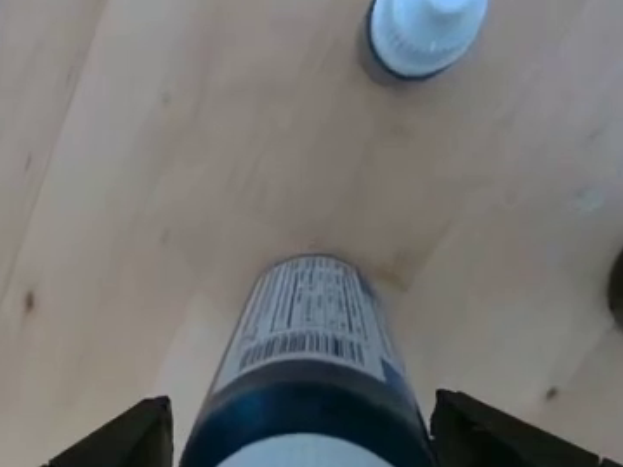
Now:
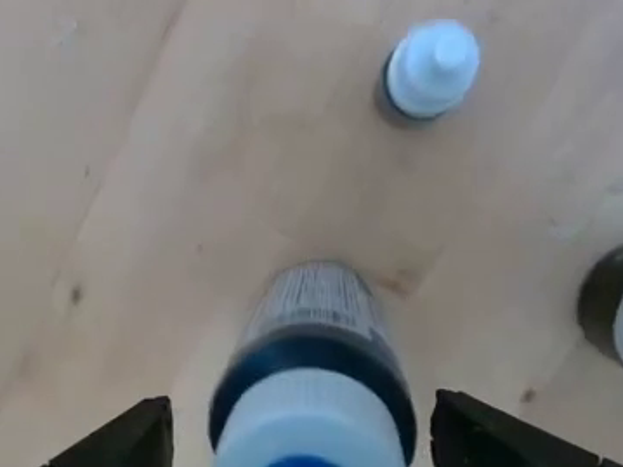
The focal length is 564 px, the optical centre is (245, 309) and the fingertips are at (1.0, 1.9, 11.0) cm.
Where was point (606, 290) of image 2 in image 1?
out of view
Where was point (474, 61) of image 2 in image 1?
[480, 4]
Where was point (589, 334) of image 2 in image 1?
[622, 321]
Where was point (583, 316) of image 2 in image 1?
[617, 300]
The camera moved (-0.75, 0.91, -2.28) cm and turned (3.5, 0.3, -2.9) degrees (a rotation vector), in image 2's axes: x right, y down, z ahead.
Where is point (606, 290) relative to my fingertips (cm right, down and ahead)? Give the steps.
Same point in image 1: out of view, so can't triangulate
Depth by eye ≈ 14.0 cm
Right of the camera = (x - centre x) * depth / focal length = (606 - 245) * 14.0 / 564 = 9.0 cm
Down from the camera = (y - centre y) * depth / focal length = (290 - 309) * 14.0 / 564 = -0.5 cm
Offset = (right, down, depth) - fingertips = (9.0, -0.5, 14.0) - (1.0, 1.9, 11.0) = (8.0, -2.4, 3.0) cm
Between the fingers? no
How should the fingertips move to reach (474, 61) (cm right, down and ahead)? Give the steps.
Same point in image 1: (480, 4)
Lens distortion: small
Corrected for the turn = (480, 4) rotated by (-3.5, -0.3, 2.9) degrees = (483, 59)
Parallax in x = 483 - 474 = 9 px, too small to triangulate
Depth by eye ≈ 11.0 cm
Right of the camera = (x - centre x) * depth / focal length = (474 - 245) * 11.0 / 564 = 4.5 cm
Down from the camera = (y - centre y) * depth / focal length = (61 - 309) * 11.0 / 564 = -4.8 cm
Offset = (right, down, depth) - fingertips = (4.5, -4.8, 11.0) - (1.0, 1.9, 11.0) = (3.5, -6.7, 0.0) cm
Between the fingers? no
